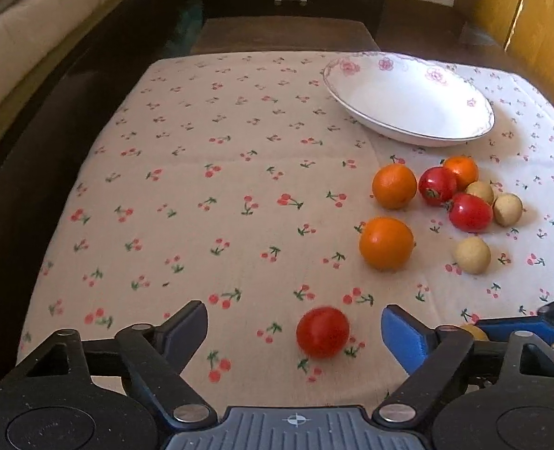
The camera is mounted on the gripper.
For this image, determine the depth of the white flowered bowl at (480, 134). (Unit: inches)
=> Around 10.9 in.
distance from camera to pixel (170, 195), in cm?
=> It's roughly 26.0 cm from the lens.
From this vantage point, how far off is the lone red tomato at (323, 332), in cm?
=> The camera is 17.6 cm from the lone red tomato at (323, 332).
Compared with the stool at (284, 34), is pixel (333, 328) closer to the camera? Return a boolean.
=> True
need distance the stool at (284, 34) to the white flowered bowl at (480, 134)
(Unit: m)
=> Around 0.344 m, point to point.
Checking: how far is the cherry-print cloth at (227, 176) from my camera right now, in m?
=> Estimated at 0.276 m.
